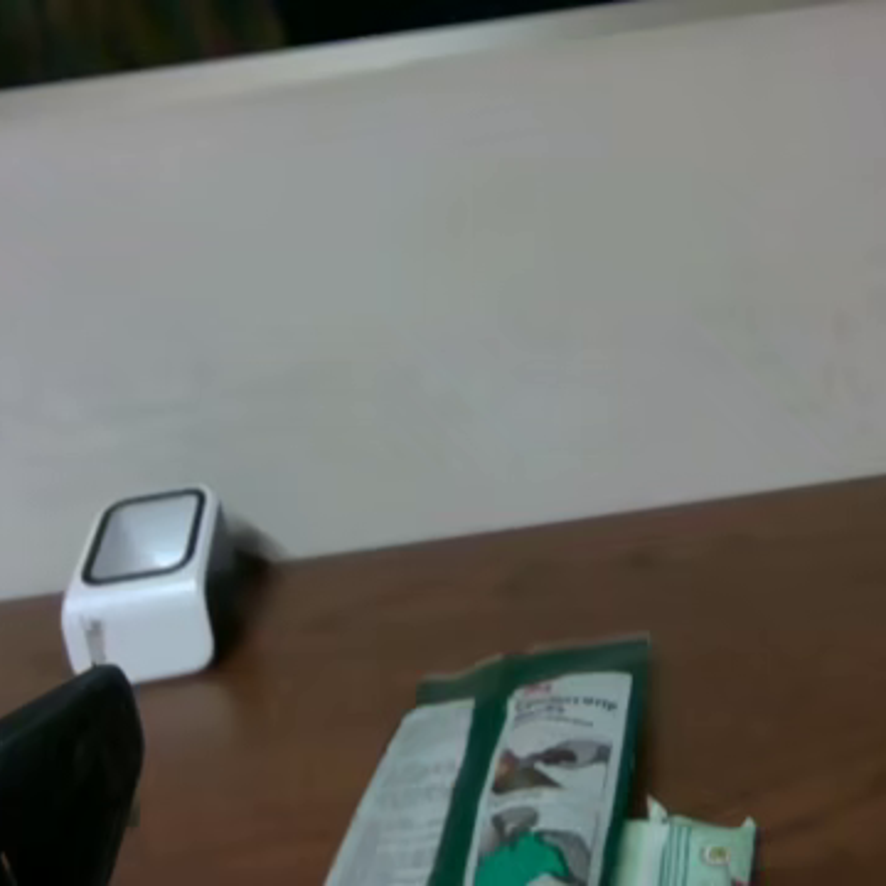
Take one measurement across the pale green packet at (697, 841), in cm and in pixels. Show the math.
True size ~ 5.2 cm
Edges: (621, 841), (754, 841)
Size in the image = 754 - 621 = 133 px
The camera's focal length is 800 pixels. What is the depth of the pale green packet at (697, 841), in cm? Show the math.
Depth = focal length * true size / size in the image = 800 * 5.2 / 133 = 31.3 cm
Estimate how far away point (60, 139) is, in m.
0.54
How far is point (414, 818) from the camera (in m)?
0.35
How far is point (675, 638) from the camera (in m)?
0.48
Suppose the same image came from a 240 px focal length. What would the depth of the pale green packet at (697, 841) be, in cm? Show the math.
Depth = focal length * true size / size in the image = 240 * 5.2 / 133 = 9.4 cm
